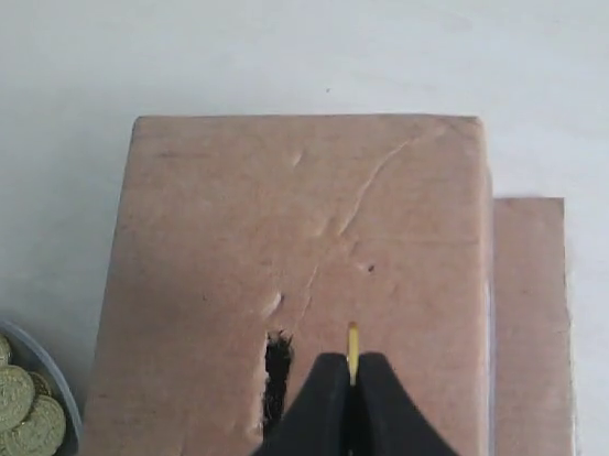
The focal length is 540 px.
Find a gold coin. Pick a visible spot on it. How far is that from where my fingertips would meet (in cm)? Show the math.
Where the fingertips would meet: at (345, 388), depth ≈ 12.0 cm
Gold coin: at (35, 440), depth ≈ 28.4 cm
Ahead = object depth - fingertip depth = 28.4 - 12.0 = 16.4 cm
Right of the fingertips ≈ -16.2 cm
Down from the fingertips ≈ 7.0 cm
Total distance = sqrt(ahead^2 + right^2 + down^2) = sqrt(16.4^2 + (-16.2)^2 + 7.0^2) = 24.1 cm
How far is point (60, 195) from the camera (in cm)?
33.4
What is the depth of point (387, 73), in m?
0.322
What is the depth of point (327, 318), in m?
0.185
